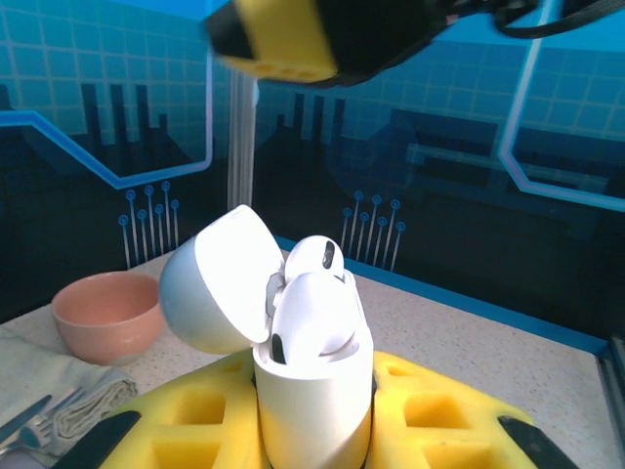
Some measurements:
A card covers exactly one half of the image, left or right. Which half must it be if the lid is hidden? left
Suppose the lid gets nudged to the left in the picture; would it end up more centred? no
